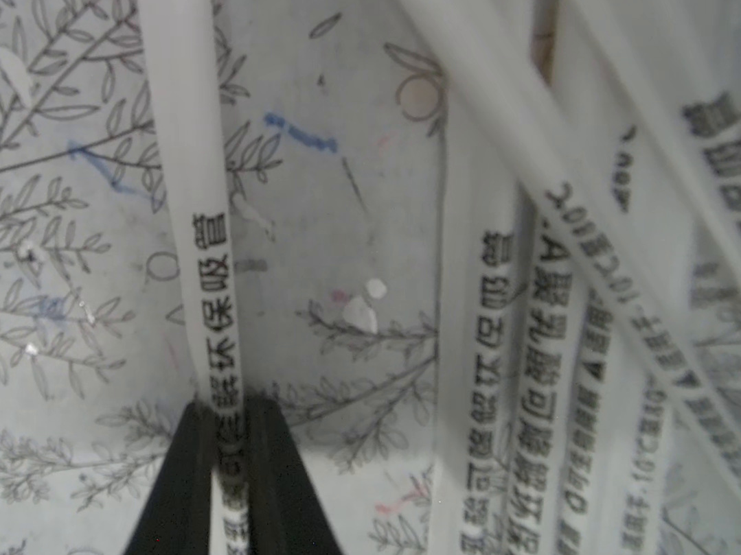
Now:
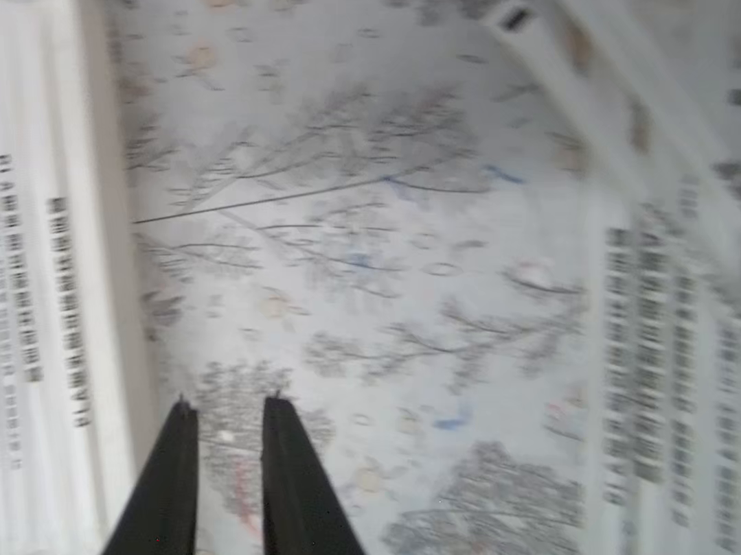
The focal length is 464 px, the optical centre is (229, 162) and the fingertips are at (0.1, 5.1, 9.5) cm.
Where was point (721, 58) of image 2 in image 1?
out of view
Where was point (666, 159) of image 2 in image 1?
[589, 89]
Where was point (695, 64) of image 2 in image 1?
out of view
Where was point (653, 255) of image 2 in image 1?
[551, 277]
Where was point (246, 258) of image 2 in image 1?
out of view
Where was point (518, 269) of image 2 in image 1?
[326, 305]
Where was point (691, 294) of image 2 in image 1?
[604, 336]
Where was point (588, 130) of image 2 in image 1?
[449, 36]
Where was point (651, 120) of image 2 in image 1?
[564, 5]
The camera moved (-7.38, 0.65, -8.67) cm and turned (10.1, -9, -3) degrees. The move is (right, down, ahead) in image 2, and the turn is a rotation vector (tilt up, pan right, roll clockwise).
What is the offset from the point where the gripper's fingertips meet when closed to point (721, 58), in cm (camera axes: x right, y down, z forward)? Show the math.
In image 1: out of view, so can't triangulate
Depth ≈ 14.9 cm
Right of the camera ≈ 15.9 cm
Down from the camera ≈ -3.1 cm
From the fingertips = (right, down, depth) − fingertips = (15.9, -3.1, 14.9) − (0.1, 5.1, 9.5) = (15.8, -8.2, 5.4) cm
If I closed now, would that point be between the fingertips? no
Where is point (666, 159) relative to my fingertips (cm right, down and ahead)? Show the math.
In image 1: (589, 89)
Lens distortion: small
With the camera's turn undone = (589, 89) rotated by (-10.1, 9, 3) degrees = (720, 190)
Parallax in x = 720 − 666 = 54 px
Pixels from centre = 720 − 229 = 491 px
Depth = (focal length × move right − pixels from centre × move ahead) / parallax = (464 × (-7.38) − 491 × (-8.67)) / 54 = (-3424.32 − (-4256.97)) / 54 = 832.65 / 54 = 15.4 cm
Right of the camera = (x − centre x) × depth / focal length = (666 − 229) × 15.4 / 464 = 14.5 cm
Down from the camera = (y − centre y) × depth / focal length = (159 − 162) × 15.4 / 464 = -0.1 cm
From the fingertips = (right, down, depth) − fingertips = (14.5, -0.1, 15.4) − (0.1, 5.1, 9.5) = (14.4, -5.2, 5.9) cm
If I closed now, would that point be between the fingertips? no
